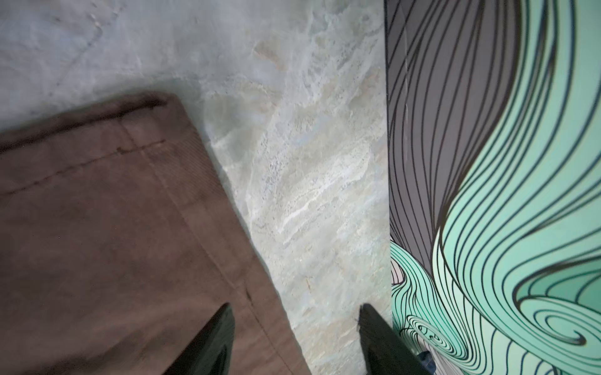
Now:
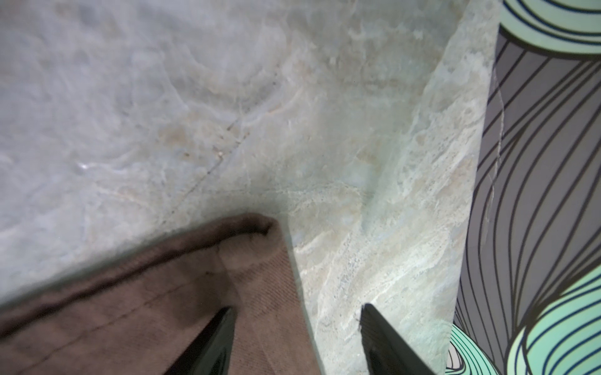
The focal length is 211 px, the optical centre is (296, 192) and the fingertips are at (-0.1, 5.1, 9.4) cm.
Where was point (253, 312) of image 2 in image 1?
[179, 200]
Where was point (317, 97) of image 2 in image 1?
out of view
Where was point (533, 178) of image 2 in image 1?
[431, 87]
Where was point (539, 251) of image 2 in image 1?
[441, 155]
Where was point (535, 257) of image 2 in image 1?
[440, 161]
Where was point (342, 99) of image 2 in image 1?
out of view
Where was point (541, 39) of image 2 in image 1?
out of view
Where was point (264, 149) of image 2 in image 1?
[147, 26]
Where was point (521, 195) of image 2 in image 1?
[425, 106]
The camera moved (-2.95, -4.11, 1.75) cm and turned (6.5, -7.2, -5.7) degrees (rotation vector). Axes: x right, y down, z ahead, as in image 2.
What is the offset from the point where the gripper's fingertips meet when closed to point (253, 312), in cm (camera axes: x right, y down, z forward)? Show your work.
Match in image 1: (179, 200)
Lens distortion: small
Corrected for the turn = (179, 200) rotated by (-6.5, 7.2, 5.7) degrees = (209, 213)
Disparity in y = 213 - 312 = -99 px
Pixels from centre = 213 - 192 = 21 px
Depth = (focal length * move down - pixels from centre * move ahead) / disparity = (211 * (-4.11) - 21 * 1.75) / (-99) = (-867.21 - 36.75) / (-99) = -903.96 / (-99) = 9.1 cm
Right of the camera: about -1.8 cm
Down from the camera: about 4.8 cm
Offset = (right, down, depth) - fingertips = (-1.8, 4.8, 9.1) - (-0.1, 5.1, 9.4) = (-1.7, -0.3, -0.3) cm
Is that point where the fingertips would close? yes
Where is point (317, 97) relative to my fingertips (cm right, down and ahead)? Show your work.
Match in image 1: out of view, so can't triangulate
Estimated depth: about 8.1 cm
Right of the camera: about 0.8 cm
Down from the camera: about -3.4 cm
Offset = (right, down, depth) - fingertips = (0.8, -3.4, 8.1) - (-0.1, 5.1, 9.4) = (0.9, -8.5, -1.3) cm
Is that point where the fingertips would close? no
